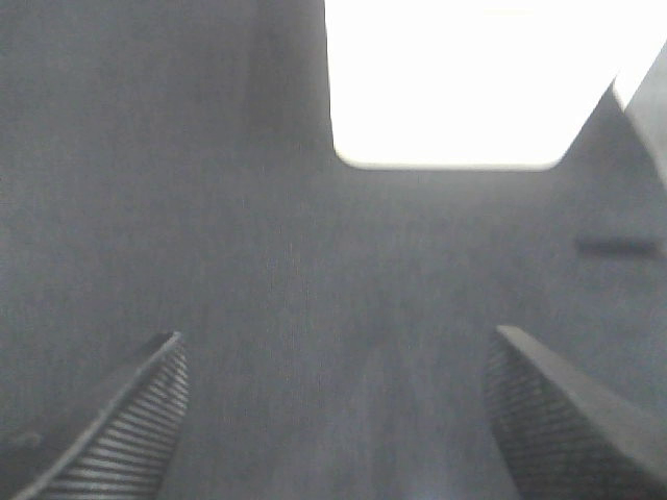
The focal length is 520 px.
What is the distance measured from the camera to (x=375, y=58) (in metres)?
0.363

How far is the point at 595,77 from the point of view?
1.214 ft

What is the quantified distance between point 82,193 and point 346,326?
0.870 feet

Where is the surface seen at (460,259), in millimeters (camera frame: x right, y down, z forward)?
(102, 23, 422)

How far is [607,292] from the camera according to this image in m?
0.402

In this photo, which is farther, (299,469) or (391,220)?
(391,220)

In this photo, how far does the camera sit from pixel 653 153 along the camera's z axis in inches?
19.55

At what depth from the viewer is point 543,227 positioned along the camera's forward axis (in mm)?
441

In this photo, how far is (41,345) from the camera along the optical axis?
1.229 ft

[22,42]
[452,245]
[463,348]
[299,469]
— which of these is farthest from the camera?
[22,42]

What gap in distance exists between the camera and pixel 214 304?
397mm

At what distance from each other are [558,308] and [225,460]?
25.9 cm

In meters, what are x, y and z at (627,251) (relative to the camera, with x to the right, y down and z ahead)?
(0.237, 0.016, 0.425)

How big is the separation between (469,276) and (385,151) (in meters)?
0.128

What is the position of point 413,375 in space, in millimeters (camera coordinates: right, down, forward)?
(55, 100, 363)

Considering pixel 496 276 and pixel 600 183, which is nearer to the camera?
pixel 496 276

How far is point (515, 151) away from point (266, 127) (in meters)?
0.237

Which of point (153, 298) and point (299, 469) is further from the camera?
point (153, 298)

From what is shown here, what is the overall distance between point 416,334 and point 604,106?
0.333 meters

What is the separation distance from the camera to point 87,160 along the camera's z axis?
488 millimetres

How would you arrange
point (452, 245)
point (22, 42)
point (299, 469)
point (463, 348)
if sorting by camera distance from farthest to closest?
point (22, 42)
point (452, 245)
point (463, 348)
point (299, 469)

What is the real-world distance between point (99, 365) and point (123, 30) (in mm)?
427

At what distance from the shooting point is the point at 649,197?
461mm
